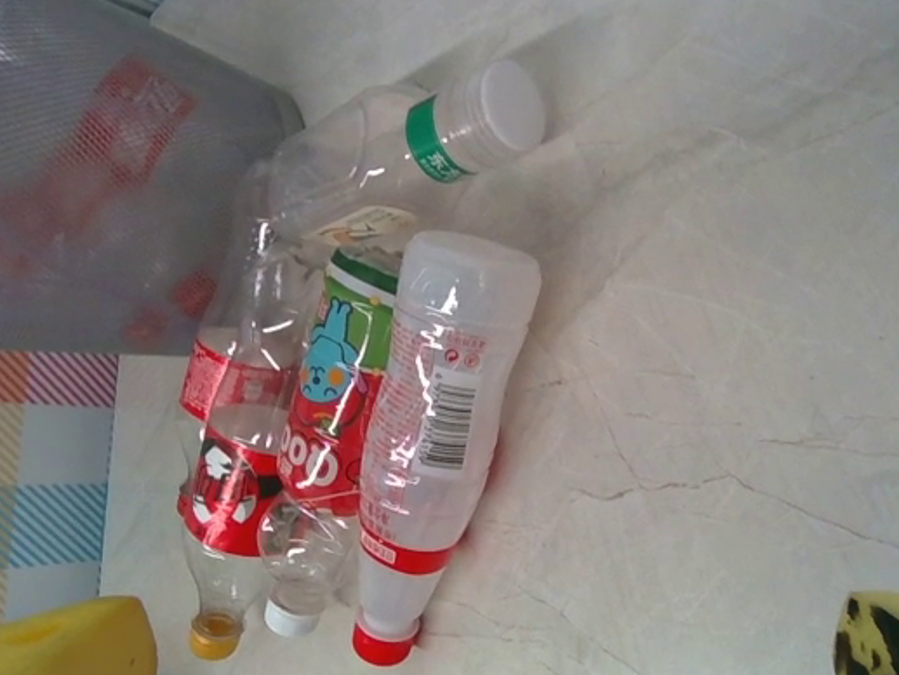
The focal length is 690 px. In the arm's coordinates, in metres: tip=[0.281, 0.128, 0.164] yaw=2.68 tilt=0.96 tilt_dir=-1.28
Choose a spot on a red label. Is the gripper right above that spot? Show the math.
Red label: at (237, 484)
Going straight down, the gripper lands at: (857, 556)
Gap right in the picture ≈ -0.287 m
Gap up in the picture ≈ 0.028 m
Picture right, in the arm's axes = (cos(yaw), sin(yaw)) = (cos(2.68), sin(2.68)) = (-0.895, 0.445)
Picture up, in the arm's axes = (-sin(yaw), cos(yaw)) = (-0.445, -0.895)
Move = gap right × picture right + gap up × picture up = -0.287 × (-0.895, 0.445) + 0.028 × (-0.445, -0.895) = (0.244, -0.153) m
Target = tip + move = (0.281, 0.128) + (0.244, -0.153) = (0.525, -0.025) m
Distance to move = √(0.244² + (-0.153)²) = 0.288 m
Lined up (within 0.02 m)? 0.288 ≥ 0.02, so no
